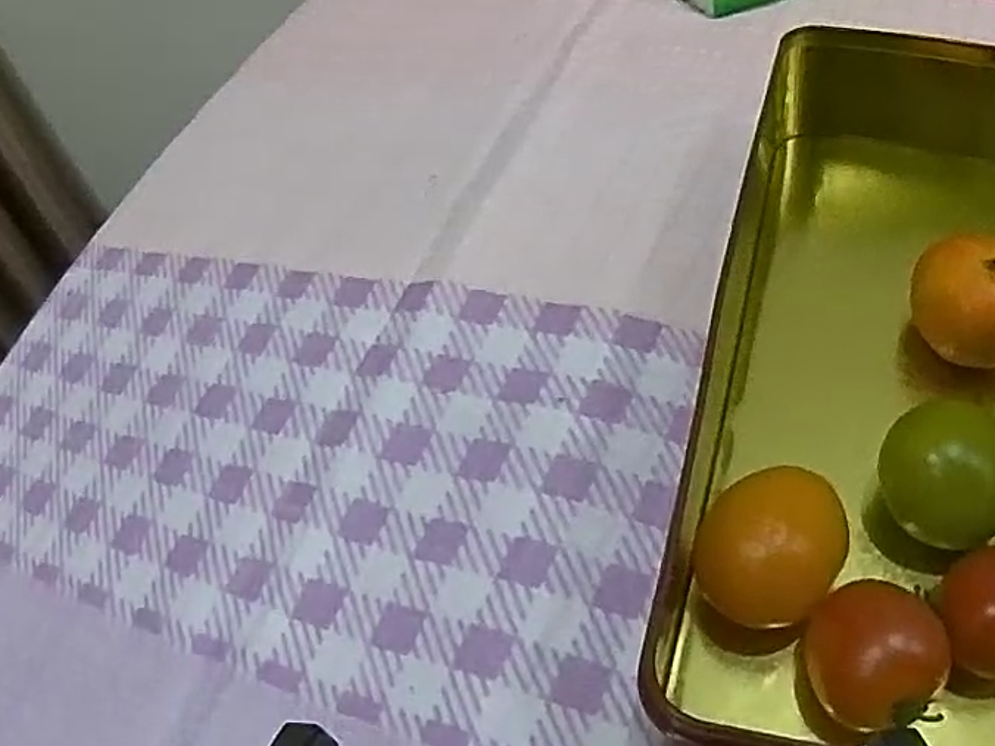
is a 2.6 centimetres opening between the fingers too small for the orange tomato located at (767, 553)?
Options: No | Yes
-> Yes
Horizontally speaking, does the orange tomato located at (767, 553) need to move left or right to be in the middle of the image?
Options: left | right
-> left
